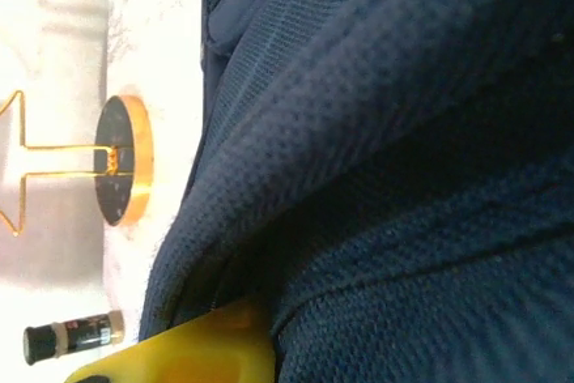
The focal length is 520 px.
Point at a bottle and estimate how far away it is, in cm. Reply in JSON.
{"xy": [80, 335], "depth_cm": 58.9}
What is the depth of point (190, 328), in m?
0.076
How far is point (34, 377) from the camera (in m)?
0.702
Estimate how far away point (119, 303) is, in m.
0.636
